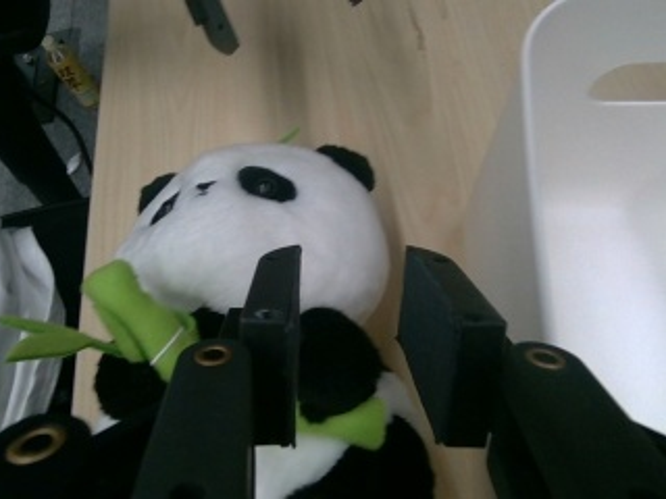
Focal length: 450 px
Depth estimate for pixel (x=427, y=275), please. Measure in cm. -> 9.1 cm.
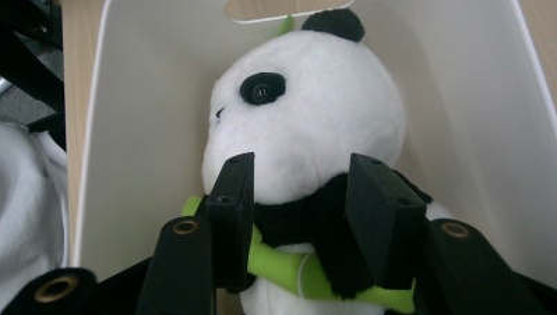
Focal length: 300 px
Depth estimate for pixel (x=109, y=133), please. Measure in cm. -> 14.4 cm.
